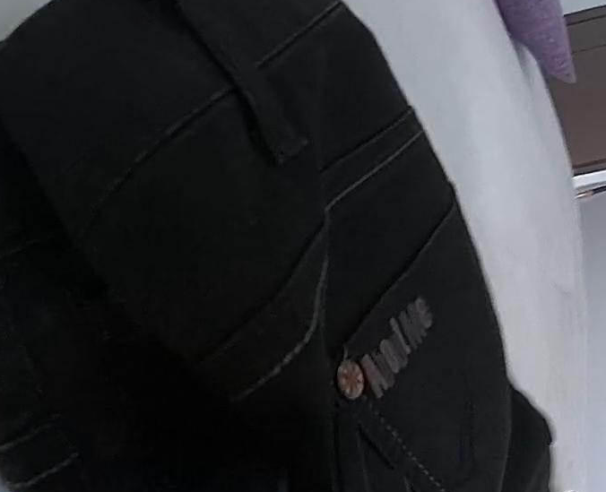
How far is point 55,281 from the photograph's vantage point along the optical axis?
0.362ft

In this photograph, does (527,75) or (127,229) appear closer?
(127,229)

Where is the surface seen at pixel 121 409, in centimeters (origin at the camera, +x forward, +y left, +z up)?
(11.2, 4.0, -3.5)

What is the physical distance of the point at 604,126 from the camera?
2.892 m

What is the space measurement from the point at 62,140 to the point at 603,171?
348.6cm

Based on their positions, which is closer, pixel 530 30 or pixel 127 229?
pixel 127 229

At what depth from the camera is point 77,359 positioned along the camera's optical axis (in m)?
0.110

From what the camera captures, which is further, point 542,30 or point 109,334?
point 542,30

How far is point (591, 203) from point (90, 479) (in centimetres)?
327.0

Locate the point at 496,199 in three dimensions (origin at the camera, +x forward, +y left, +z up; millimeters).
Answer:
(575, -209, 52)

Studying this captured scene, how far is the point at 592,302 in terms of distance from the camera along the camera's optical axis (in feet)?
7.315

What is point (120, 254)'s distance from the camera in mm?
100

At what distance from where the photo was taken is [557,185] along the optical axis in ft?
3.601

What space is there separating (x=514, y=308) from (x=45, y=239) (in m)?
0.518

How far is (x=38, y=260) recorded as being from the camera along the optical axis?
10.9cm

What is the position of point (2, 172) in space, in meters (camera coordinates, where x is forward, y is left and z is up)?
(0.106, 0.065, 0.017)

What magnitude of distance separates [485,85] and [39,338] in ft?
2.217

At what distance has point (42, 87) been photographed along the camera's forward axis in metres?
0.100

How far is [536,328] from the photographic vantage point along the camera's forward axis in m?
0.629
